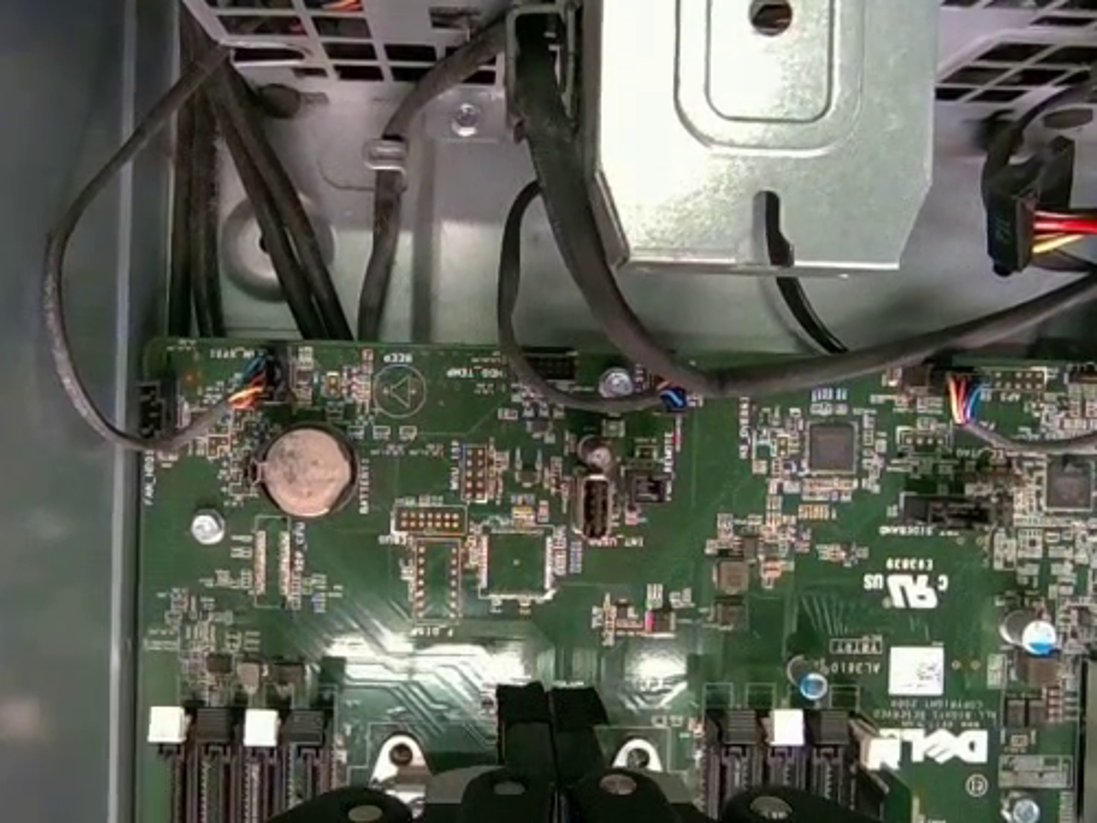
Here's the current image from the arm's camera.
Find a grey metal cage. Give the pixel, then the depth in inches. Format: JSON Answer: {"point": [760, 66], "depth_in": 5}
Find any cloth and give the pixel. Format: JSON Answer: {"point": null}
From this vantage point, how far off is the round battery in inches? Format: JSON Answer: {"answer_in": 8}
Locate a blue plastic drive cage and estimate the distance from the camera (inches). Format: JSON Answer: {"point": null, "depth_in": null}
